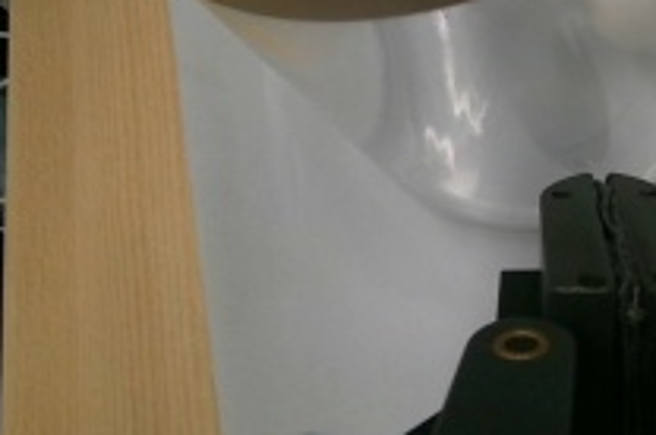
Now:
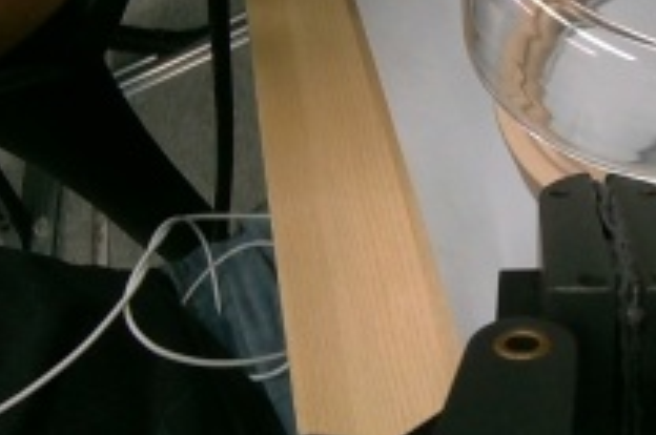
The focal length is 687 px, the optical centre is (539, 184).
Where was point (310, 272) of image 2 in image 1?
[48, 101]
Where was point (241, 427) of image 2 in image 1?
out of view
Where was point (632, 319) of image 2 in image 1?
on the gripper
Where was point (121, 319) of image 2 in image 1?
out of view
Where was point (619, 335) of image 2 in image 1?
on the gripper
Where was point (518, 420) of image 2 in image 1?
on the gripper
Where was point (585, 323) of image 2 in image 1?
on the gripper
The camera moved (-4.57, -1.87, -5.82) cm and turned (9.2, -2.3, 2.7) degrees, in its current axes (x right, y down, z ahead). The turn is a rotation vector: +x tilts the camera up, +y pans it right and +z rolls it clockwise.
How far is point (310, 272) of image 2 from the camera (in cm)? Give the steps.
Match in image 1: (48, 101)
Lens distortion: small
Corrected for the turn = (48, 101) rotated by (-9.2, 2.3, -2.7) degrees = (90, 234)
Shift in x = 90 − 310 = -220 px
Pixels from centre = 90 − 539 = -449 px
Depth = (focal length × move right − pixels from centre × move ahead) ÷ shift = (687 × (-4.57) − (-449) × (-5.82)) ÷ (-220) = (-3139.59 − 2613.18) ÷ (-220) = -5752.77 ÷ (-220) = 26.1 cm
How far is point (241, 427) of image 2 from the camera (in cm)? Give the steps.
Match in image 1: out of view, so can't triangulate
Depth by eye ≈ 26.9 cm
